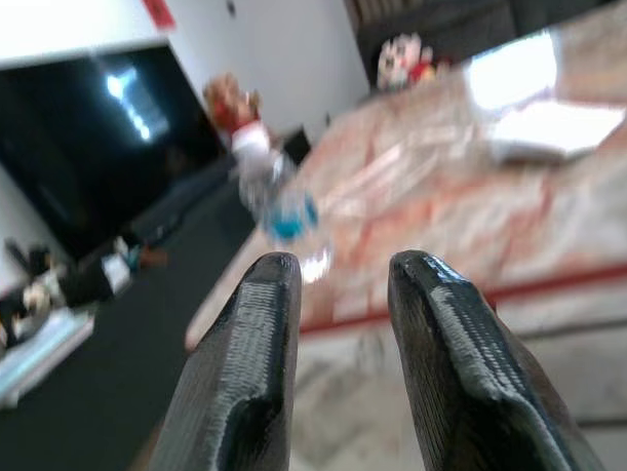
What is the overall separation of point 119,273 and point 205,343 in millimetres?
1047

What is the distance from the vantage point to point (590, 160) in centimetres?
34.4

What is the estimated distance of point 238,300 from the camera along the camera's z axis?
6.8cm

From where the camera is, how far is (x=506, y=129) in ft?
1.35

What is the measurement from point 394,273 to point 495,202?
0.30 m

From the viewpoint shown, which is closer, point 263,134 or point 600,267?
point 600,267

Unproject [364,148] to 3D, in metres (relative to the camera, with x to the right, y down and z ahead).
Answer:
(0.083, -0.141, 0.674)

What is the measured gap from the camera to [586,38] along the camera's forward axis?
708mm

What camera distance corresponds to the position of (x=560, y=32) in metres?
0.82

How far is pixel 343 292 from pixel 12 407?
0.84 metres

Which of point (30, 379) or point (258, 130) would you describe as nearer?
point (258, 130)

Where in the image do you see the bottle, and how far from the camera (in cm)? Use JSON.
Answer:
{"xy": [275, 200], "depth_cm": 34.0}

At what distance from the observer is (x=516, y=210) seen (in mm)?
327

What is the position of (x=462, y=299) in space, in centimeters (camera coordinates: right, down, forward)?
(2.5, 1.1, 7.0)

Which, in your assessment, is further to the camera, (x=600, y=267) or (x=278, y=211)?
(x=278, y=211)

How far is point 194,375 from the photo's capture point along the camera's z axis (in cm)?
5.9

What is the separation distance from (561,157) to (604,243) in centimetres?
13.3

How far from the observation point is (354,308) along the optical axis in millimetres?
305
